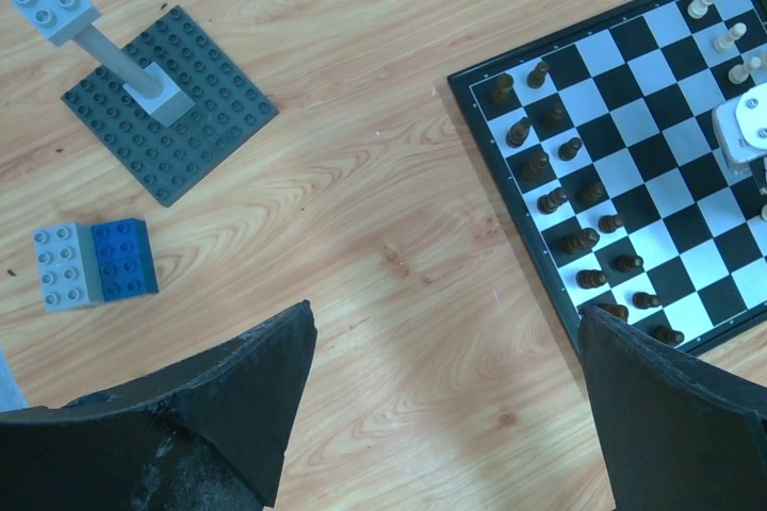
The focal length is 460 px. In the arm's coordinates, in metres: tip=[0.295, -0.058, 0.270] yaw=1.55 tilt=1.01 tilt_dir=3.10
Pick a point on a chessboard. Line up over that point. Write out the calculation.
Chessboard: at (587, 105)
Spot straight below the gripper: (432, 314)
Error right in the picture ≈ 0.134 m
Error up in the picture ≈ 0.187 m
Picture right, in the arm's axes = (cos(yaw), sin(yaw)) = (cos(1.55), sin(1.55)) = (0.021, 1.000)
Picture up, in the arm's axes = (-sin(yaw), cos(yaw)) = (-1.000, 0.021)
Move = error right · picture right + error up · picture up = 0.134 · (0.021, 1.000) + 0.187 · (-1.000, 0.021) = (-0.184, 0.138) m
Target = tip + move = (0.295, -0.058) + (-0.184, 0.138) = (0.111, 0.080) m
Distance to move = √((-0.184)² + 0.138²) = 0.230 m
Lined up before moving (within 0.02 m)? 0.230 ≥ 0.02, so no
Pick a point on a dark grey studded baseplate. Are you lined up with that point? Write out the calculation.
Dark grey studded baseplate: at (170, 154)
Spot straight below the gripper: (432, 314)
Error right in the picture ≈ -0.227 m
Error up in the picture ≈ 0.132 m
Picture right, in the arm's axes = (cos(yaw), sin(yaw)) = (cos(1.55), sin(1.55)) = (0.021, 1.000)
Picture up, in the arm's axes = (-sin(yaw), cos(yaw)) = (-1.000, 0.021)
Move = error right · picture right + error up · picture up = -0.227 · (0.021, 1.000) + 0.132 · (-1.000, 0.021) = (-0.137, -0.224) m
Target = tip + move = (0.295, -0.058) + (-0.137, -0.224) = (0.158, -0.282) m
Distance to move = √((-0.137)² + (-0.224)²) = 0.263 m
Lined up (within 0.02 m)? 0.263 ≥ 0.02, so no
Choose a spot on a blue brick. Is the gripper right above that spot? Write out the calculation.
Blue brick: at (120, 236)
Spot straight below the gripper: (432, 314)
Error right in the picture ≈ -0.256 m
Error up in the picture ≈ 0.059 m
Picture right, in the arm's axes = (cos(yaw), sin(yaw)) = (cos(1.55), sin(1.55)) = (0.021, 1.000)
Picture up, in the arm's axes = (-sin(yaw), cos(yaw)) = (-1.000, 0.021)
Move = error right · picture right + error up · picture up = -0.256 · (0.021, 1.000) + 0.059 · (-1.000, 0.021) = (-0.064, -0.255) m
Target = tip + move = (0.295, -0.058) + (-0.064, -0.255) = (0.231, -0.313) m
Distance to move = √((-0.064)² + (-0.255)²) = 0.263 m
Lined up (within 0.02 m)? 0.263 ≥ 0.02, so no
